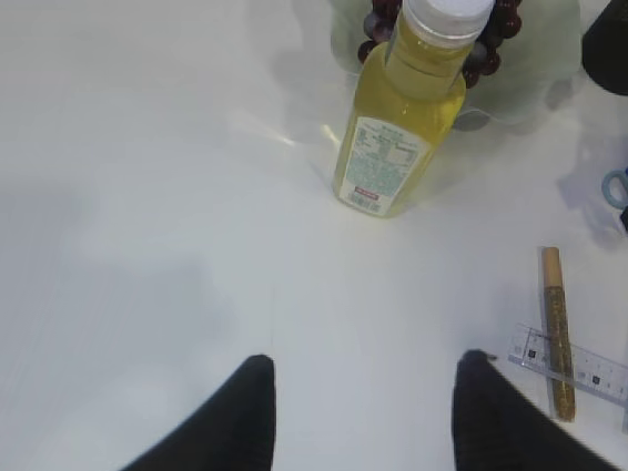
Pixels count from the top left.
Compared with the left side of the image, does the right side show less or more of the white cap at (445, 22)?
more
Printing this photo line by line beginning at the top, would the bottle at (411, 93) start printing later than the white cap at (445, 22)?
yes
When a scanner sweeps this picture from top to bottom, does it reach the white cap at (445, 22) later than the bottle at (411, 93)?
no
